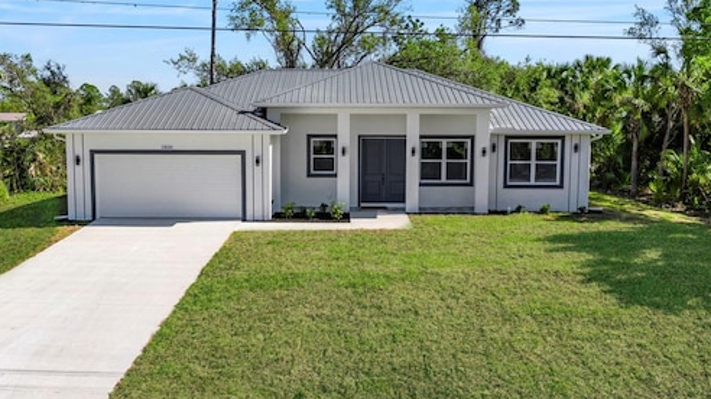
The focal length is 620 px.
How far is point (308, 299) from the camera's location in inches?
381

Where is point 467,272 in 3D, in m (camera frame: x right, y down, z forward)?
(1.99, 1.29, 11.12)

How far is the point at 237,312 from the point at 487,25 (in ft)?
139

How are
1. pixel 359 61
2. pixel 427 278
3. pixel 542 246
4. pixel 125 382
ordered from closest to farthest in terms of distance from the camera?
pixel 125 382
pixel 427 278
pixel 542 246
pixel 359 61

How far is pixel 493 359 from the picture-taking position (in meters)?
7.74

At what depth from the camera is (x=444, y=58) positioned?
33533 millimetres

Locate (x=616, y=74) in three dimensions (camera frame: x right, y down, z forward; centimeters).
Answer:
(986, -474, 2358)

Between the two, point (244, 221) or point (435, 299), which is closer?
point (435, 299)

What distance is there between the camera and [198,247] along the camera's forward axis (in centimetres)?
1314

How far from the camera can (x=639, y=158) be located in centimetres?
2458

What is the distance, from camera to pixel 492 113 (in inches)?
732

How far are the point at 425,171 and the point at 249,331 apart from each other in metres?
10.8

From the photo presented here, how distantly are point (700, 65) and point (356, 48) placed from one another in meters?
20.3

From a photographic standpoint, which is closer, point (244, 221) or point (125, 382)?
point (125, 382)

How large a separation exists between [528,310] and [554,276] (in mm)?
1860

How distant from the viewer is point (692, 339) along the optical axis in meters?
8.36

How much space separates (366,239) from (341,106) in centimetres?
433

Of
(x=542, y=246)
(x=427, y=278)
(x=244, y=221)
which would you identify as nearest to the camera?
(x=427, y=278)

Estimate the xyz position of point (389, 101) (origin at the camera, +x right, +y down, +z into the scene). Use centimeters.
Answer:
(91, -263, 1667)

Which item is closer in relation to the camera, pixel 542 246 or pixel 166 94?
pixel 542 246

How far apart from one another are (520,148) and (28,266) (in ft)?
43.0

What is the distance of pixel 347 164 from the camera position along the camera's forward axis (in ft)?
55.8

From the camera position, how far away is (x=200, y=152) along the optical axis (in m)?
15.9
